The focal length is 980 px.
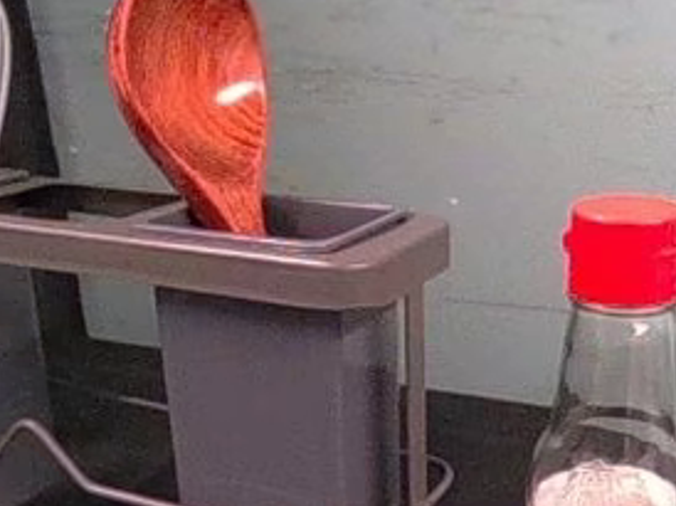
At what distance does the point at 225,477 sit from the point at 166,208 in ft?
0.27

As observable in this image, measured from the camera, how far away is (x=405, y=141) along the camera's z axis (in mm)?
852

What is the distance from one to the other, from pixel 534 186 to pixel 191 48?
21.74 inches

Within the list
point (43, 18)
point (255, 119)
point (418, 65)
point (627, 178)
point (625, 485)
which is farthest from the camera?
point (43, 18)

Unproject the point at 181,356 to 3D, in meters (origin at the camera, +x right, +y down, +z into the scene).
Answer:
(-0.044, 0.030, 0.280)

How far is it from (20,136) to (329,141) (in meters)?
0.32

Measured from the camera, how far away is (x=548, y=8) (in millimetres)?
771

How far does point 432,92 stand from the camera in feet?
2.72

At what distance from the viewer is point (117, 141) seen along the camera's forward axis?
98.7 centimetres

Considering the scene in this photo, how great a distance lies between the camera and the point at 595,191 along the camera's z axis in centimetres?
79.0

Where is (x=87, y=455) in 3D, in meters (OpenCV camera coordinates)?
(-0.128, 0.104, 0.499)

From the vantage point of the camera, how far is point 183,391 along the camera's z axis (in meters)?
0.28

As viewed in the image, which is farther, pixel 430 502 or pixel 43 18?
pixel 43 18

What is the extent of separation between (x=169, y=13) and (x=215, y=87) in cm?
2.7

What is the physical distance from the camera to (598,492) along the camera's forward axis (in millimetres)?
241

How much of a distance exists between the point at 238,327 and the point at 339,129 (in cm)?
62.6

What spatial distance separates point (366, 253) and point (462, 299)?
633 mm

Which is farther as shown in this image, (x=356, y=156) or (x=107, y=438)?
(x=356, y=156)

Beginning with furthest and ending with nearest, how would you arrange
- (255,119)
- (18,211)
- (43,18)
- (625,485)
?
1. (43,18)
2. (18,211)
3. (255,119)
4. (625,485)

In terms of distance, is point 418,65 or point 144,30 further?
point 418,65

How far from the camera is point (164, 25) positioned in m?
0.29

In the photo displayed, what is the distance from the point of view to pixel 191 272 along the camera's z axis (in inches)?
10.14

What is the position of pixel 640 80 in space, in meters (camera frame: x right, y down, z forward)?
(0.235, -0.134, 0.754)
